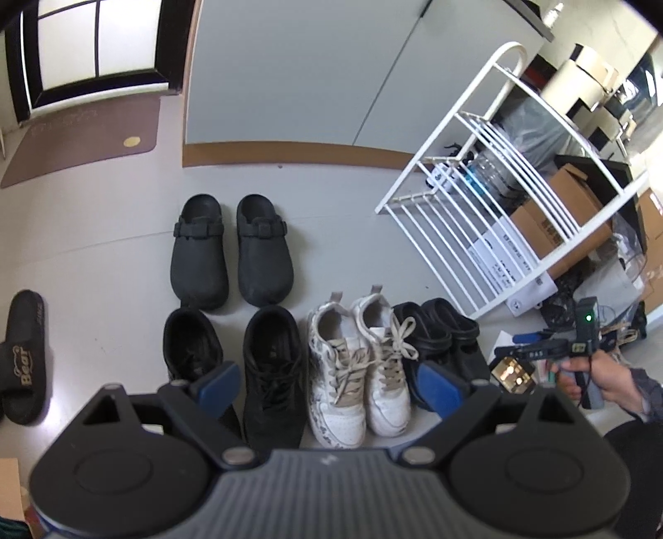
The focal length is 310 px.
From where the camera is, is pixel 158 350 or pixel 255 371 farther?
pixel 158 350

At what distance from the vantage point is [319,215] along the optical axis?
0.799 meters

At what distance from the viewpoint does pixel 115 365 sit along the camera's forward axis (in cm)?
45.7

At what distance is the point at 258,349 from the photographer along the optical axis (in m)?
0.507

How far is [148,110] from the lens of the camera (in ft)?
2.612

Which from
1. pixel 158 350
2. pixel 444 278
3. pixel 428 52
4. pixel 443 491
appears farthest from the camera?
pixel 444 278

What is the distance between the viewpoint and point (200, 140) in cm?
65.9

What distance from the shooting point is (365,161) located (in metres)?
0.953

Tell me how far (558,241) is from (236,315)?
1.022 metres

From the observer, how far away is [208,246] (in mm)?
556

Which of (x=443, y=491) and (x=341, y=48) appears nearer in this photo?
(x=443, y=491)

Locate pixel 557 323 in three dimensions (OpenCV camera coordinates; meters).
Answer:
(0.838, 0.112, 0.898)

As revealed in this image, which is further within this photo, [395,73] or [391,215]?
[391,215]

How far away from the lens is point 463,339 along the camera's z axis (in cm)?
63.6

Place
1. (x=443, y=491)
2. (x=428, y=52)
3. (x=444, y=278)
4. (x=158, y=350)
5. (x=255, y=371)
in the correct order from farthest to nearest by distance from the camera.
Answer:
(x=444, y=278)
(x=428, y=52)
(x=158, y=350)
(x=255, y=371)
(x=443, y=491)

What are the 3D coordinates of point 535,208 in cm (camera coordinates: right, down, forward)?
(71.0, -29.0, 85.2)

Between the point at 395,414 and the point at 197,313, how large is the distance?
40.0 cm

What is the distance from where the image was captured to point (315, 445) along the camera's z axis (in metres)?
0.515

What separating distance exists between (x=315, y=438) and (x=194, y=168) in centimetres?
73.7

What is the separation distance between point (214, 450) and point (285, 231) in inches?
24.33

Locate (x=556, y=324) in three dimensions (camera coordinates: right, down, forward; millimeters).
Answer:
(839, 117, 902)

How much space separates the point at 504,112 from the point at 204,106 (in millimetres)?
1069

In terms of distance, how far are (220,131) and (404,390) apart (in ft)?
2.415
